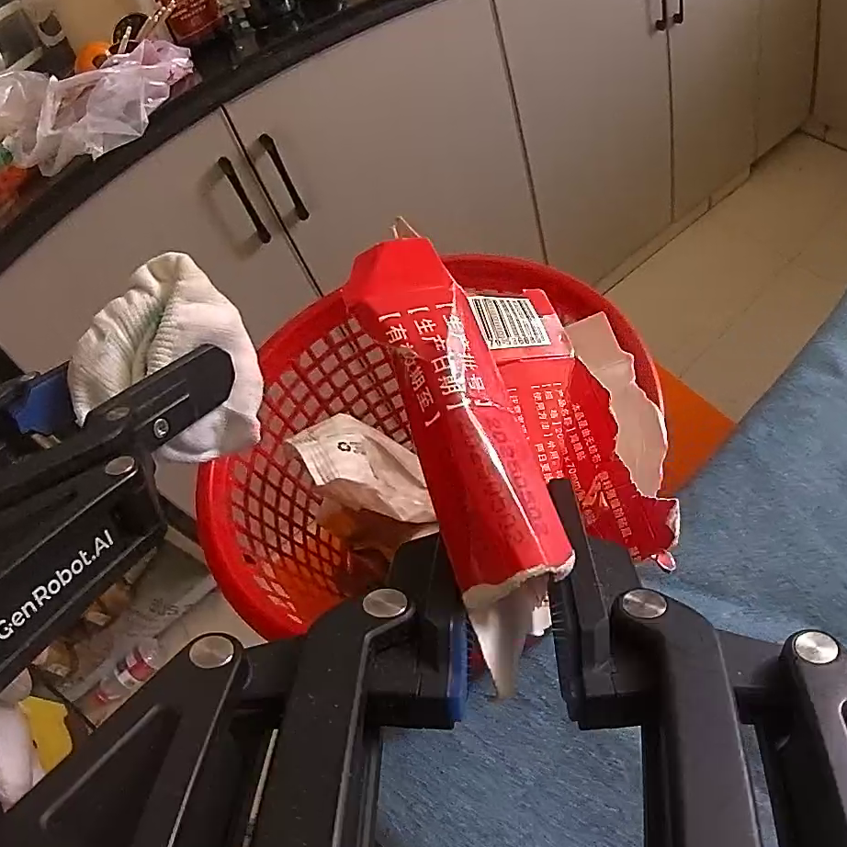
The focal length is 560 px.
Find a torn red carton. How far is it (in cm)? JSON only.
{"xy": [486, 421], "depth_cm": 9.0}
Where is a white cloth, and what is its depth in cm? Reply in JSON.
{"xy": [174, 338], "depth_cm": 14.8}
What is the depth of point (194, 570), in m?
0.930
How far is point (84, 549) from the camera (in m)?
0.081
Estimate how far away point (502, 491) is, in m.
0.084
